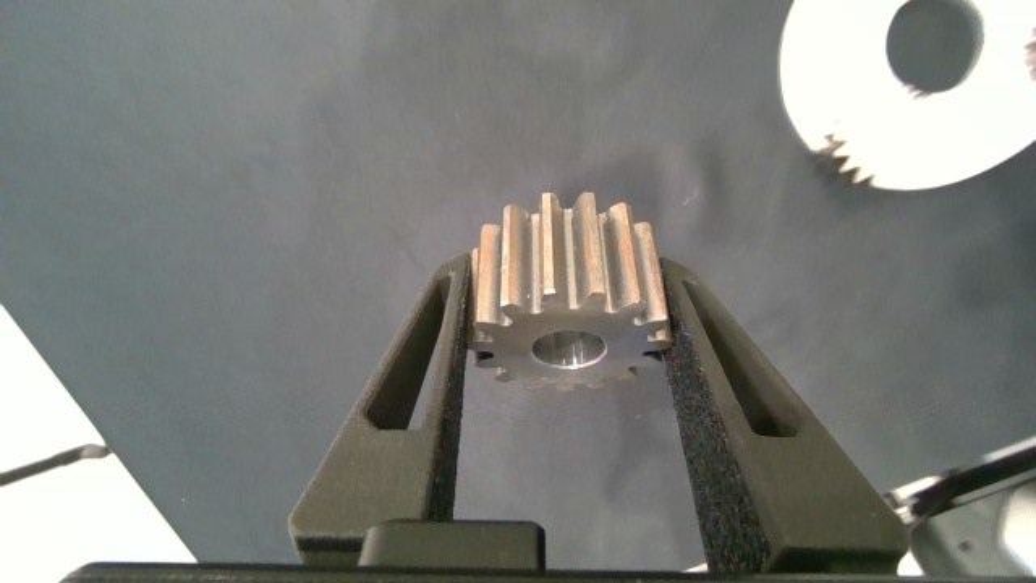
The silvery toothed metal gear at (570, 314) measures 3.8cm across.
